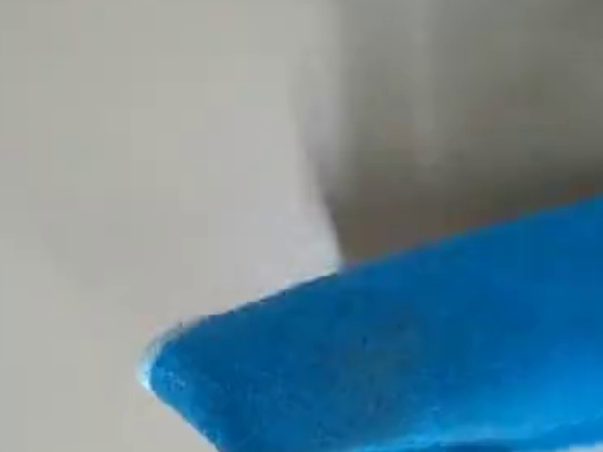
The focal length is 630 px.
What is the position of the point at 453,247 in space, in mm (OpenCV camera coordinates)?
(46, 7, 189)

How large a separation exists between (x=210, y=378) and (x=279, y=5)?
0.13 meters

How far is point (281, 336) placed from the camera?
16.8 cm

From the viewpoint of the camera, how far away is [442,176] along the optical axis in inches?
8.91

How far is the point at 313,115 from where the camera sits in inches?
9.16

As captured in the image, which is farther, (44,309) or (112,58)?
(44,309)

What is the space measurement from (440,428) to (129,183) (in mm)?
162

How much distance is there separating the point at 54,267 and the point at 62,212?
1.09 inches

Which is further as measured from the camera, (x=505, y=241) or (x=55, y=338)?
(x=55, y=338)

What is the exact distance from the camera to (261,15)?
229 millimetres

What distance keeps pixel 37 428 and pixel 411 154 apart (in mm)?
238

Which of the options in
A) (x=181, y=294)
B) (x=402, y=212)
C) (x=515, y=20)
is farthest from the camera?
(x=181, y=294)

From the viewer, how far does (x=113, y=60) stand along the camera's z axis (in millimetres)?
248

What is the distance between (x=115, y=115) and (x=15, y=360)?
0.14 meters

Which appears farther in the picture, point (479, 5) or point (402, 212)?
point (402, 212)

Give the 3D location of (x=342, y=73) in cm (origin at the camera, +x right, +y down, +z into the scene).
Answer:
(1.4, -5.3, 22.6)

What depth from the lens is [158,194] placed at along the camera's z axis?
0.26 meters

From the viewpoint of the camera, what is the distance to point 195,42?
237mm

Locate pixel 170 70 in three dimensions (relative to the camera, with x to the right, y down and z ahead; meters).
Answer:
(-0.050, -0.058, 0.243)

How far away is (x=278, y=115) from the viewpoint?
23.6 centimetres

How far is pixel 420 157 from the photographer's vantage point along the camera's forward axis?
0.743 feet

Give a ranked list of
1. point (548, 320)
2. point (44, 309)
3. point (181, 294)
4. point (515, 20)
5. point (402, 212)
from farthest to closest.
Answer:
point (44, 309) → point (181, 294) → point (402, 212) → point (515, 20) → point (548, 320)

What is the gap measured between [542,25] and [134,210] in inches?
6.56
